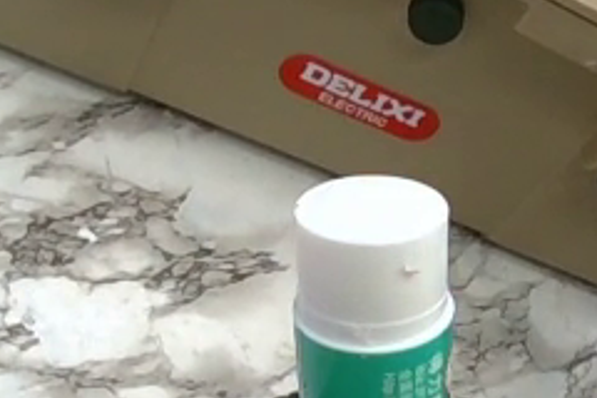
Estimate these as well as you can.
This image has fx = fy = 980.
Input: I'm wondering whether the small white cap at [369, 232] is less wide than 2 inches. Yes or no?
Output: yes
